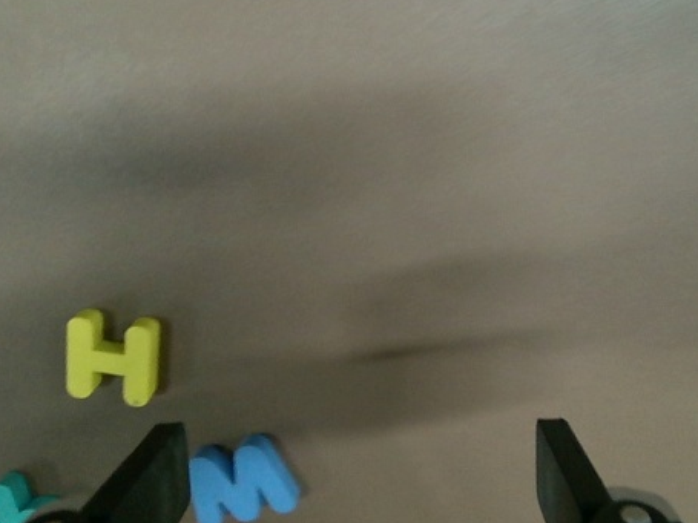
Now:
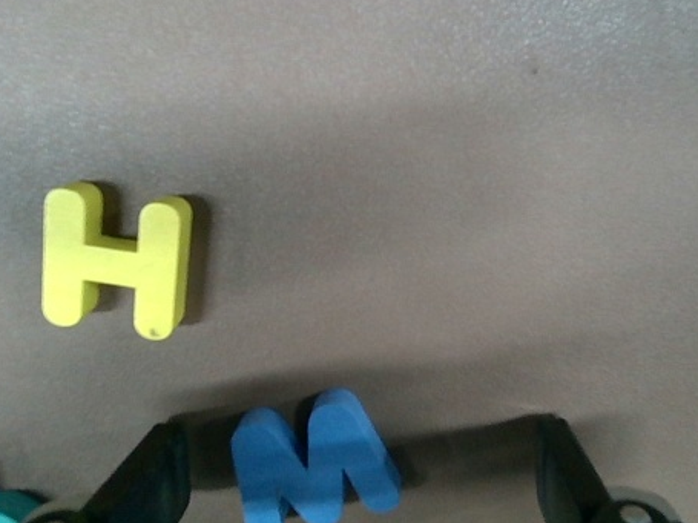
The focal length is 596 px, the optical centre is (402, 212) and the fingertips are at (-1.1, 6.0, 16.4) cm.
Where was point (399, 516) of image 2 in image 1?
[299, 514]
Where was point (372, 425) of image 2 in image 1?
[278, 457]
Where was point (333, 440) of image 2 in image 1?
[250, 468]
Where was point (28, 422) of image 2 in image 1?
[57, 453]
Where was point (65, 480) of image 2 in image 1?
[81, 489]
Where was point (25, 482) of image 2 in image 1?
[55, 490]
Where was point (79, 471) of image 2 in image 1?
[91, 483]
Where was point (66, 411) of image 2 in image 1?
[81, 446]
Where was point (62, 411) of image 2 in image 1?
[78, 446]
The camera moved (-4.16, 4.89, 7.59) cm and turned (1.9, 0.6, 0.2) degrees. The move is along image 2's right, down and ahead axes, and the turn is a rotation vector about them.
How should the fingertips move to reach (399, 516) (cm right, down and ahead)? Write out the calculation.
In image 1: (299, 514)
Lens distortion: small
With the camera's turn undone = (299, 514) rotated by (-1.9, -0.6, -0.2) degrees = (292, 540)
Disparity in x = 292 − 399 = -107 px
Pixels from centre = 292 − 402 = -110 px
Depth = (focal length × move right − pixels from centre × move ahead) ÷ disparity = (596 × (-4.16) − (-110) × 7.59) ÷ (-107) = (-2479.36 − (-834.9)) ÷ (-107) = -1644.46 ÷ (-107) = 15.4 cm
Right of the camera = (x − centre x) × depth ÷ focal length = (399 − 402) × 15.4 ÷ 596 = -0.1 cm
Down from the camera = (y − centre y) × depth ÷ focal length = (516 − 212) × 15.4 ÷ 596 = 7.9 cm
Offset = (right, down, depth) − fingertips = (-0.1, 7.9, 15.4) − (-1.1, 6.0, 16.4) = (1.0, 1.9, -1.0) cm
Would the fingertips close on that exact spot? maybe
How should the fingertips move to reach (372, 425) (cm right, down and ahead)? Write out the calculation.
In image 1: (278, 457)
Lens distortion: small
With the camera's turn undone = (278, 457) rotated by (-1.9, -0.6, -0.2) degrees = (271, 481)
Disparity in x = 271 − 372 = -101 px
Pixels from centre = 271 − 402 = -131 px
Depth = (focal length × move right − pixels from centre × move ahead) ÷ disparity = (596 × (-4.16) − (-131) × 7.59) ÷ (-101) = (-2479.36 − (-994.29)) ÷ (-101) = -1485.07 ÷ (-101) = 14.7 cm
Right of the camera = (x − centre x) × depth ÷ focal length = (372 − 402) × 14.7 ÷ 596 = -0.7 cm
Down from the camera = (y − centre y) × depth ÷ focal length = (425 − 212) × 14.7 ÷ 596 = 5.3 cm
Offset = (right, down, depth) − fingertips = (-0.7, 5.3, 14.7) − (-1.1, 6.0, 16.4) = (0.4, -0.7, -1.7) cm
Would the fingertips close on that exact spot? yes
